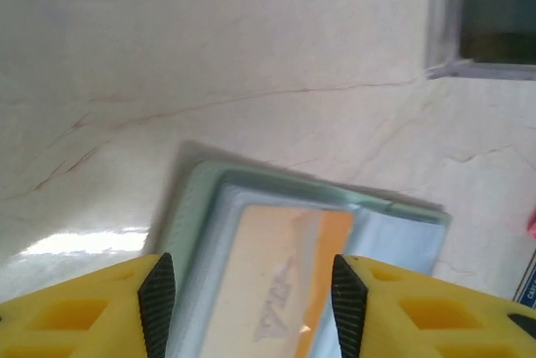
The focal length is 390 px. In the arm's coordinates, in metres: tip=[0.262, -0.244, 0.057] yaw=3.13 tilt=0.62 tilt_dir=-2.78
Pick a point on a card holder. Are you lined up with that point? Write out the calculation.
Card holder: at (198, 187)
Where the gripper would land, going straight down: (185, 214)
Offset right in the picture ~ 0.005 m
Offset up in the picture ~ 0.008 m
Picture right, in the arm's axes = (cos(yaw), sin(yaw)) = (cos(3.13), sin(3.13)) = (-1.000, 0.012)
Picture up, in the arm's axes = (-sin(yaw), cos(yaw)) = (-0.012, -1.000)
Move = offset right * picture right + offset up * picture up = 0.005 * (-1.000, 0.012) + 0.008 * (-0.012, -1.000) = (-0.005, -0.008) m
Target = tip + move = (0.262, -0.244) + (-0.005, -0.008) = (0.257, -0.252) m
Distance to move = sqrt((-0.005)**2 + (-0.008)**2) = 0.009 m
Lined up (within 0.02 m)? 0.009 < 0.02, so yes
